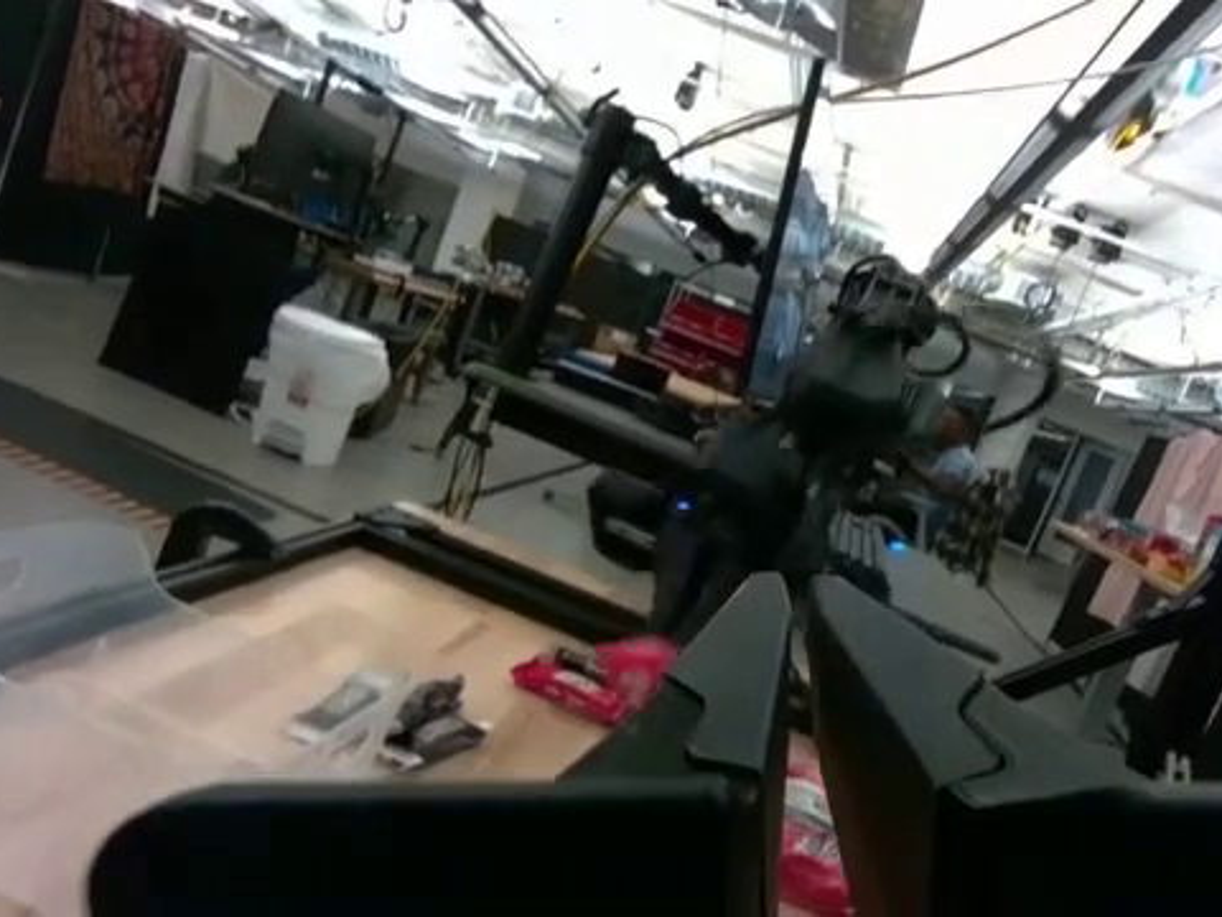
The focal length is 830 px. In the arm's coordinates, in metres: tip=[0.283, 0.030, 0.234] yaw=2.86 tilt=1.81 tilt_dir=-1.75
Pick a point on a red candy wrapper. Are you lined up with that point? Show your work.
Red candy wrapper: at (810, 857)
Going straight down, the gripper lands: below the image
Gap right in the image ~ 0.132 m
Gap up in the image ~ 0.369 m
Image right, in the arm's axes = (cos(yaw), sin(yaw)) = (cos(2.86), sin(2.86)) = (-0.961, 0.278)
Image up, in the arm's axes = (-sin(yaw), cos(yaw)) = (-0.278, -0.961)
Move = gap right * image right + gap up * image up = 0.132 * (-0.961, 0.278) + 0.369 * (-0.278, -0.961) = (-0.229, -0.318) m
Target = tip + move = (0.283, 0.030) + (-0.229, -0.318) = (0.054, -0.288) m
Length of the move = sqrt((-0.229)**2 + (-0.318)**2) = 0.392 m
Lined up (within 0.02 m)? 0.392 >= 0.02, so no
